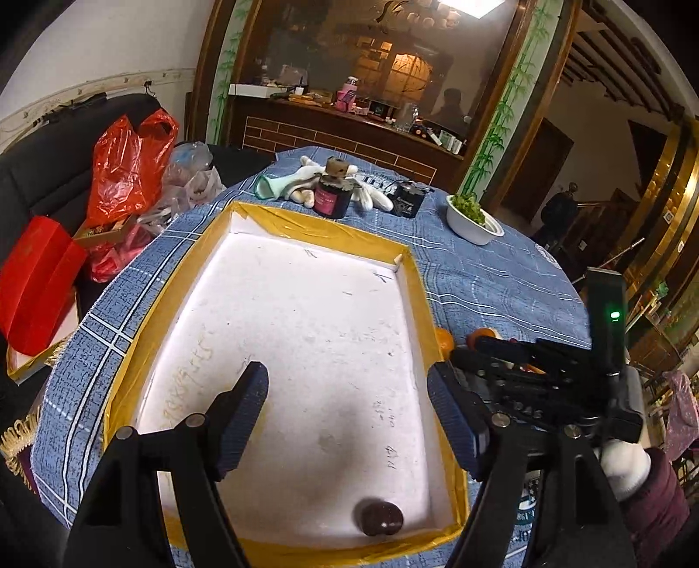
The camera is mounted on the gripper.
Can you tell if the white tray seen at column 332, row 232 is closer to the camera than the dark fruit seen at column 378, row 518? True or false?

False

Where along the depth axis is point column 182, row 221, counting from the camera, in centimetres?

29.2 centimetres

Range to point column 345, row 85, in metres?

0.973 metres

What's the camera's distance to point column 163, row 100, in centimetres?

93.6 centimetres

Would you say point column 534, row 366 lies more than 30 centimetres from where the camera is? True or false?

False

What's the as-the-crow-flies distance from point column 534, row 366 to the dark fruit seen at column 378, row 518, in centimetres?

18.6 centimetres

